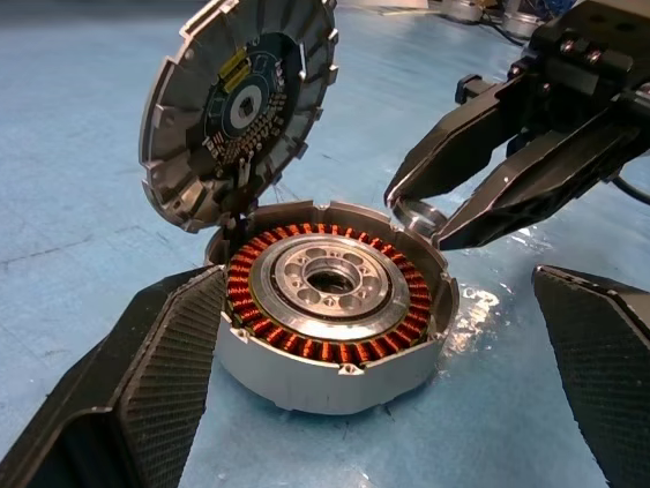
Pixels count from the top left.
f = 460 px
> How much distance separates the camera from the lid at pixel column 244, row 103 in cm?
15.4
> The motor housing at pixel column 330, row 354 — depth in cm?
14.6
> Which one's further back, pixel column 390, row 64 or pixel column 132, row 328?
pixel column 390, row 64
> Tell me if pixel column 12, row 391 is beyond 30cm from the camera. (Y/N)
N
